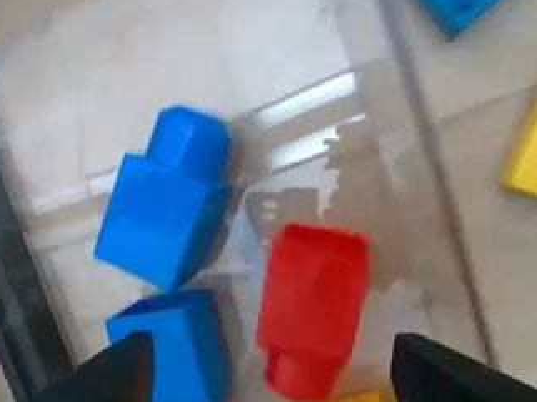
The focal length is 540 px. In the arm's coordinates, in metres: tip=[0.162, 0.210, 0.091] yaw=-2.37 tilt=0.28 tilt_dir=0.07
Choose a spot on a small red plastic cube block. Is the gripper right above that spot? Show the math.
Small red plastic cube block: at (321, 256)
Going straight down, the gripper lands at: (300, 298)
Offset right in the image ≈ 0.006 m
Offset up in the image ≈ 0.014 m
Image right, in the arm's axes = (cos(yaw), sin(yaw)) = (cos(-2.37), sin(-2.37)) = (-0.717, -0.697)
Image up, in the arm's axes = (-sin(yaw), cos(yaw)) = (0.697, -0.717)
Move = offset right * image right + offset up * image up = 0.006 * (-0.717, -0.697) + 0.014 * (0.697, -0.717) = (0.005, -0.014) m
New position = tip + move = (0.162, 0.210) + (0.005, -0.014) = (0.167, 0.196) m
Distance to move = sqrt(0.005^2 + (-0.014)^2) = 0.015 m
Lined up (within 0.02 m)? 0.015 < 0.02, so yes
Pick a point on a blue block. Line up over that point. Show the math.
Blue block: at (175, 316)
Going straight down, the gripper lands at: (300, 298)
Offset right in the image ≈ -0.042 m
Offset up in the image ≈ -0.009 m
Image right, in the arm's axes = (cos(yaw), sin(yaw)) = (cos(-2.37), sin(-2.37)) = (-0.717, -0.697)
Image up, in the arm's axes = (-sin(yaw), cos(yaw)) = (0.697, -0.717)
Move = offset right * image right + offset up * image up = -0.042 * (-0.717, -0.697) + (-0.009) * (0.697, -0.717) = (0.024, 0.036) m
New position = tip + move = (0.162, 0.210) + (0.024, 0.036) = (0.186, 0.246) m
Distance to move = sqrt(0.024^2 + 0.036^2) = 0.043 m
Lined up before moving (within 0.02 m)? 0.043 >= 0.02, so no
